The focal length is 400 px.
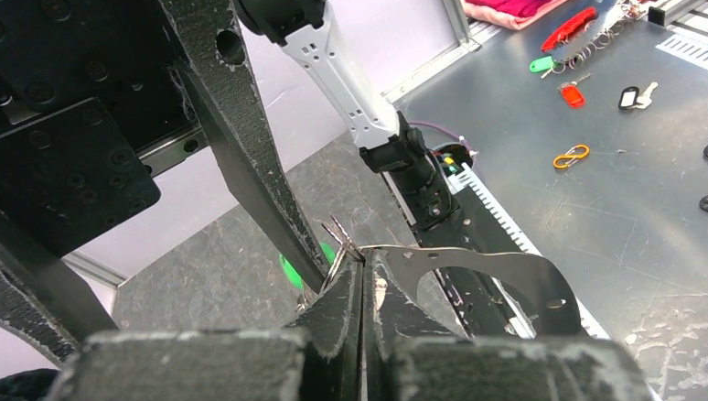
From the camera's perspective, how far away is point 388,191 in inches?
27.74

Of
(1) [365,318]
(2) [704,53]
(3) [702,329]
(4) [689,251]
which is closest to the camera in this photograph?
(1) [365,318]

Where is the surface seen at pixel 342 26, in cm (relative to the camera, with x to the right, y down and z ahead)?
(-2.2, -34.3, 78.7)

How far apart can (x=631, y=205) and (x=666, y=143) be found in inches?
4.15

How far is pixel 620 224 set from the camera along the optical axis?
46.5 centimetres

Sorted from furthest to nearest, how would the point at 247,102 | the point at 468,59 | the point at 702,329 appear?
the point at 468,59 → the point at 702,329 → the point at 247,102

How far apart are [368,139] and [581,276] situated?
315 mm

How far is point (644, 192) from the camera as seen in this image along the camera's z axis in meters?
0.473

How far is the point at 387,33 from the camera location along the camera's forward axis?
815 mm

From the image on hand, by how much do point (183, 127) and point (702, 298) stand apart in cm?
49.2

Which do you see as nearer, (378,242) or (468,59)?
(378,242)

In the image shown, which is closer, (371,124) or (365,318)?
(365,318)

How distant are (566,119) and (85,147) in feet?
2.094

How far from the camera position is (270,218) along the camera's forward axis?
126 millimetres

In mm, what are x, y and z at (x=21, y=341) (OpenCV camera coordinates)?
(-626, 267, 758)

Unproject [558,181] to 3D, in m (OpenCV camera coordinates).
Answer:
(0.288, -0.026, 0.544)

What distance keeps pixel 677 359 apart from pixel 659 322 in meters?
0.037

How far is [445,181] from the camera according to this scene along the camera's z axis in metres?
0.632

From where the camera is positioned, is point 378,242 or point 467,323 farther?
point 378,242

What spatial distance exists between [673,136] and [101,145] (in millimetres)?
622

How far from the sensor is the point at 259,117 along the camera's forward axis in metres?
0.115

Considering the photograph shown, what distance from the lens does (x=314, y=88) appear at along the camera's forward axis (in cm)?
84.7

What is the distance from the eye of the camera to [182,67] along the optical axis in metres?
0.109
